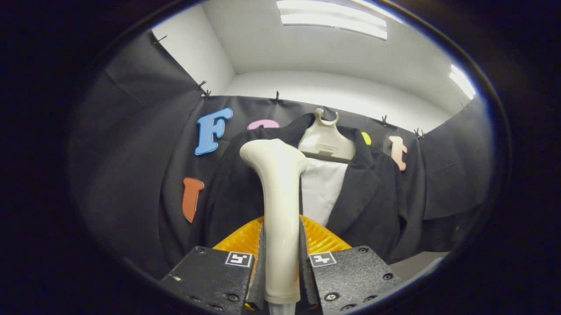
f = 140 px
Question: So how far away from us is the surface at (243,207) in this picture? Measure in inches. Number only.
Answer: 7.9

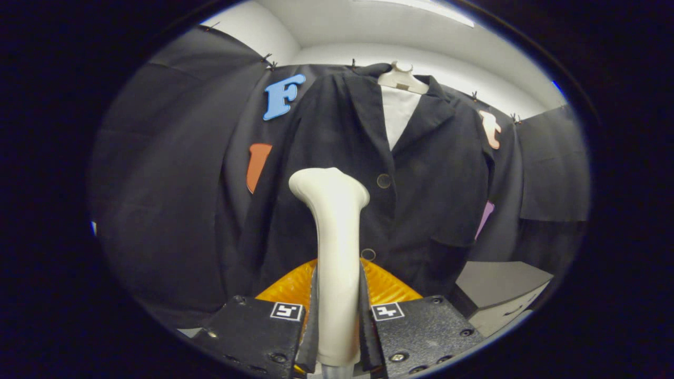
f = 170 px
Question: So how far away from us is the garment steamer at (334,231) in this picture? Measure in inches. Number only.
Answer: 4.9

